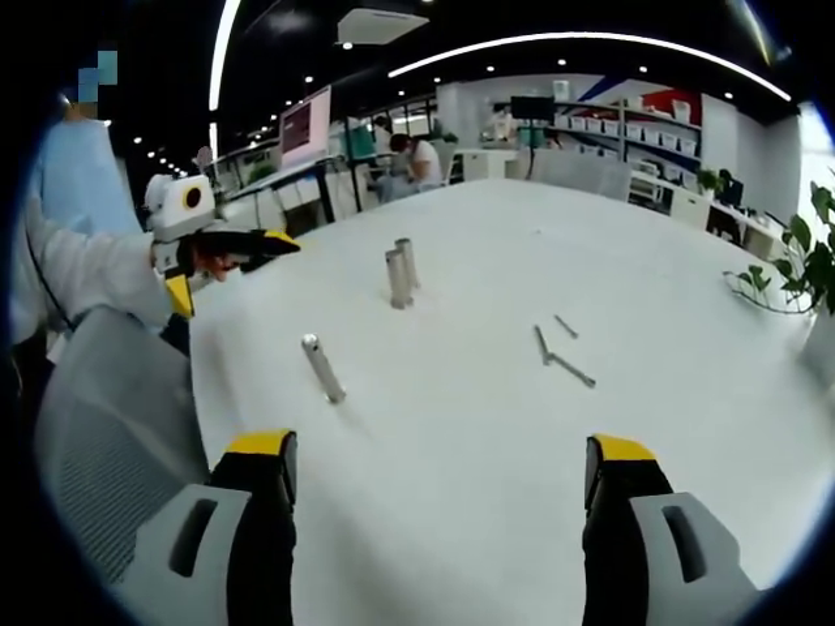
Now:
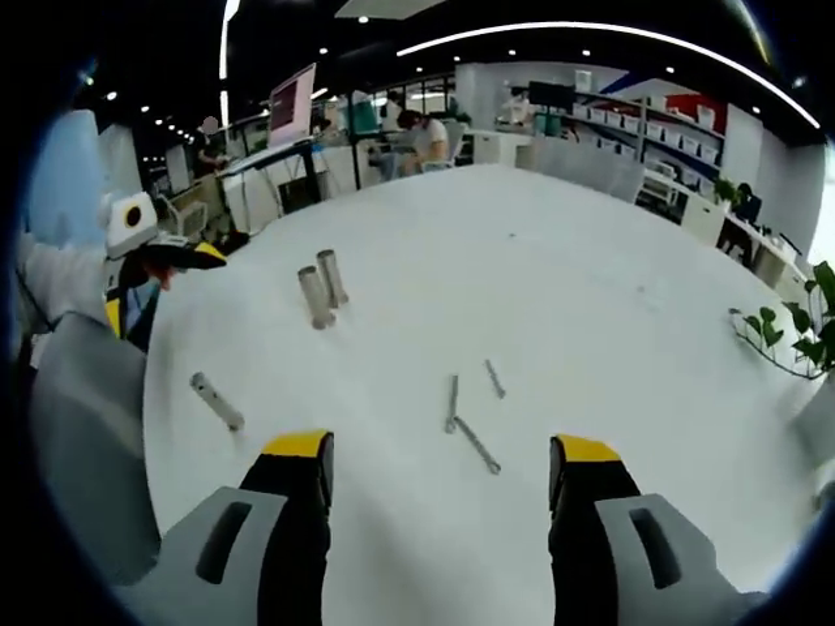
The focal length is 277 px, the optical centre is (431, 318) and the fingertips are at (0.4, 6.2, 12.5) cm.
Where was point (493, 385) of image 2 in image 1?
[567, 331]
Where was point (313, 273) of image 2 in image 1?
[398, 256]
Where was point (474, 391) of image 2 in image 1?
[555, 335]
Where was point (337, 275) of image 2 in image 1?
[412, 263]
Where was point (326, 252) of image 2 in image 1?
[403, 240]
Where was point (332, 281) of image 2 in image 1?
[408, 268]
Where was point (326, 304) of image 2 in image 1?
[405, 288]
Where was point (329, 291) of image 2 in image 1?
[406, 277]
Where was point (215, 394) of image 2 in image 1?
[325, 359]
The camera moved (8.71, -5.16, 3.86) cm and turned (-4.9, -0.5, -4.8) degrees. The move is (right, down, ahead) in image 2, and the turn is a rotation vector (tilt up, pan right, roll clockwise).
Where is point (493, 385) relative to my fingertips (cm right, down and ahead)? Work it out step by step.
Match in image 1: (567, 331)
Lens distortion: too large to triangulate
Depth by eye ≈ 21.6 cm
Right of the camera ≈ 5.1 cm
Down from the camera ≈ 5.5 cm
From the fingertips = (right, down, depth) − fingertips = (5.1, 5.5, 21.6) − (0.4, 6.2, 12.5) = (4.7, -0.7, 9.1) cm
Would the fingertips close on that exact spot? no
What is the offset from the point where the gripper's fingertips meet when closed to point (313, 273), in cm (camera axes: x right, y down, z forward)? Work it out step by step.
Match in image 1: (398, 256)
Lens distortion: too large to triangulate
Depth by eye ≈ 24.1 cm
Right of the camera ≈ -11.0 cm
Down from the camera ≈ -4.2 cm
From the fingertips = (right, down, depth) − fingertips = (-11.0, -4.2, 24.1) − (0.4, 6.2, 12.5) = (-11.4, -10.4, 11.6) cm
Would the fingertips close on that exact spot? no
